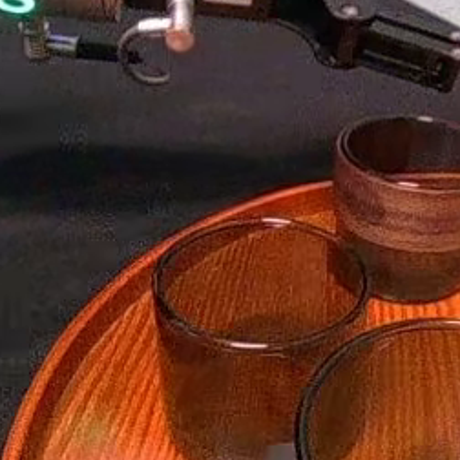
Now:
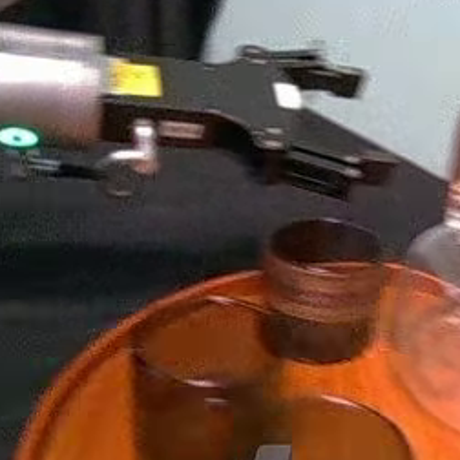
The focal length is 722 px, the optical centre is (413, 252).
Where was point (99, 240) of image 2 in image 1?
[144, 139]
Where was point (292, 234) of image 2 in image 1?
[372, 136]
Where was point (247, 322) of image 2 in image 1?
[311, 248]
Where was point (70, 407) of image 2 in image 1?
[90, 352]
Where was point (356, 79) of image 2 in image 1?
out of view
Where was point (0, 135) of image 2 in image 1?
out of view
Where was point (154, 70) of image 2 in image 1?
out of view
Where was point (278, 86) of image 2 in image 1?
out of view
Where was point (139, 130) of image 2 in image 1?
out of view
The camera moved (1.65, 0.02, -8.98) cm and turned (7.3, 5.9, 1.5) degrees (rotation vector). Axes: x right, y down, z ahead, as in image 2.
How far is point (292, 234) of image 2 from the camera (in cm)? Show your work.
In image 1: (372, 136)
Lens distortion: small
Corrected for the turn = (372, 136) rotated by (-7.3, -5.9, -1.5) degrees = (296, 230)
Parallax in x = 296 - 292 = 4 px, too small to triangulate
Depth: about 41.4 cm
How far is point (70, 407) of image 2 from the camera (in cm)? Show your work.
In image 1: (90, 352)
Lens distortion: small
Corrected for the turn = (90, 352) rotated by (-7.3, -5.9, -1.5) degrees = (-10, 467)
Parallax in x = -10 - 70 = -80 px
Pixels from centre = -10 - 413 = -423 px
Depth = (focal length * move right - pixels from centre * move ahead) / parallax = (722 * 1.65 - (-423) * (-8.98)) / (-80) = (1191.3 - 3798.54) / (-80) = -2607.24 / (-80) = 32.6 cm
